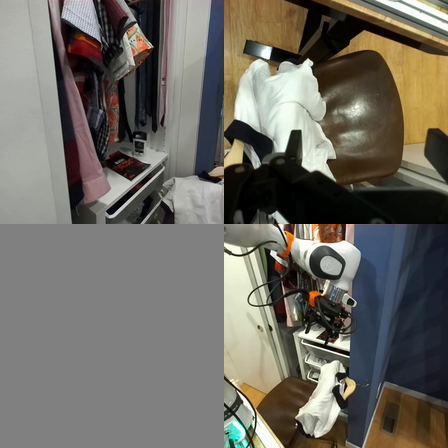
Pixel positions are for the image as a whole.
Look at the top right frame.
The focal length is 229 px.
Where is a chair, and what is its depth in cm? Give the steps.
Position in the image: (365, 115)
Opposite edges: (348, 53), (373, 179)
Span in pixels = sqrt((373 - 348)^2 + (179 - 53)^2) = 128 px
Physical span: about 54.3 cm
Depth = focal length * physical span / span in pixels = 229 * 54.3 / 128 = 97.1 cm
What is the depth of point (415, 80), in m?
1.601
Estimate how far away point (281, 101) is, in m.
0.474
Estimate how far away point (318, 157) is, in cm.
61.7
